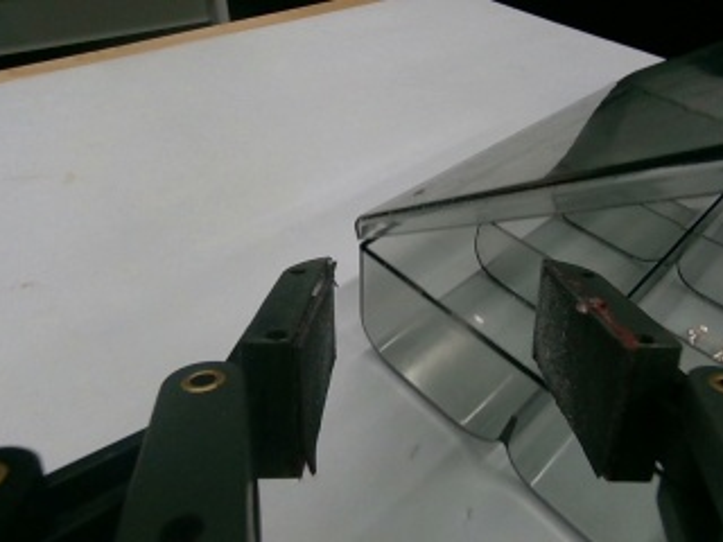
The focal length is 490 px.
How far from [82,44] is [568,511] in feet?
5.882

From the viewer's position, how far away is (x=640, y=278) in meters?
0.202

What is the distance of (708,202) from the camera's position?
244 millimetres

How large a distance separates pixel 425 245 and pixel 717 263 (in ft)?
0.433

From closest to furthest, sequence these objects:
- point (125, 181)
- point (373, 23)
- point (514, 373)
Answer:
point (514, 373) < point (125, 181) < point (373, 23)

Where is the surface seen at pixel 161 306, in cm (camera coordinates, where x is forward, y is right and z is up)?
(18.4, -7.3, -1.3)

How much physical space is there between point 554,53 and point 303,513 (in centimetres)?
38.8

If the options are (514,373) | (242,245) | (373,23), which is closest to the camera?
(514,373)

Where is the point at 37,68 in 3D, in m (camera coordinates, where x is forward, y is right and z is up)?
(0.325, -0.207, 0.130)

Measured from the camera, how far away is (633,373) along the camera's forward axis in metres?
0.070

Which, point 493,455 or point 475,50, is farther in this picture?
point 475,50

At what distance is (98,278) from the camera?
0.193m

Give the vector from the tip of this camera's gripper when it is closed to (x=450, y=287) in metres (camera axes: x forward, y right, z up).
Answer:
(0.083, 0.020, 0.001)

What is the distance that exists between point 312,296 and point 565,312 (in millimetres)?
47

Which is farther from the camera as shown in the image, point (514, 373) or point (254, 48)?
point (254, 48)

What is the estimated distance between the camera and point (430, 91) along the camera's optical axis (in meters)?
0.322

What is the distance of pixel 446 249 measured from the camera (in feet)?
0.694

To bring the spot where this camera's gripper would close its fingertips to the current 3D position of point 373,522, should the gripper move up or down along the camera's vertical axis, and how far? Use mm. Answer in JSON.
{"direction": "down", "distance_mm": 61}

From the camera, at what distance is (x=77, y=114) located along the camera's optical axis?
28.2 centimetres

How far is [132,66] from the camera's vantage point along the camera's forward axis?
1.078ft

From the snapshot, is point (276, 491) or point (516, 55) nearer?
point (276, 491)

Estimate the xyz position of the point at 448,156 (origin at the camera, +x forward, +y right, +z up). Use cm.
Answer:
(26.6, 4.8, 6.2)

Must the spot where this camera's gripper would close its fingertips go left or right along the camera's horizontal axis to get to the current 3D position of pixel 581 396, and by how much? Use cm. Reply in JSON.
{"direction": "right", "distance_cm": 2.3}

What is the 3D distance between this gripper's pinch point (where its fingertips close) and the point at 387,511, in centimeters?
6.3

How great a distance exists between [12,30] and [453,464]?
1.739 m

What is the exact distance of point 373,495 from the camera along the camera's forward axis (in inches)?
5.41

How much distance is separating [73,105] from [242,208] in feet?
0.469
